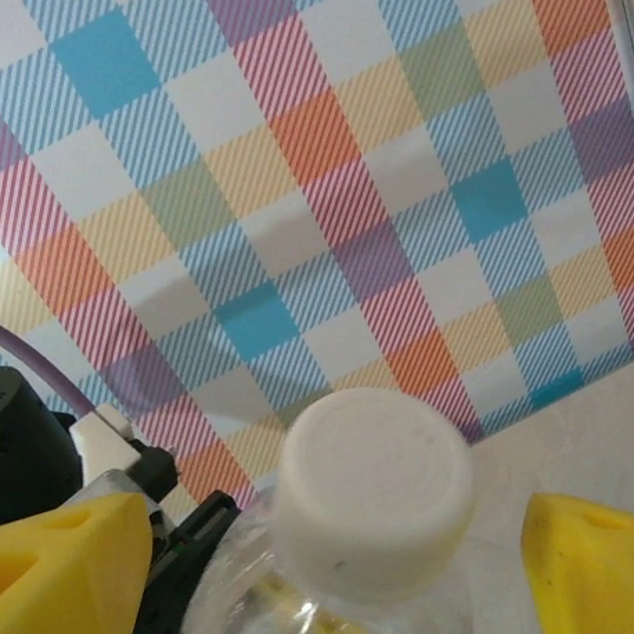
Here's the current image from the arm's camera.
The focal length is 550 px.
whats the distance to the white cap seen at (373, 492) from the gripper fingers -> roughly 1.6 cm
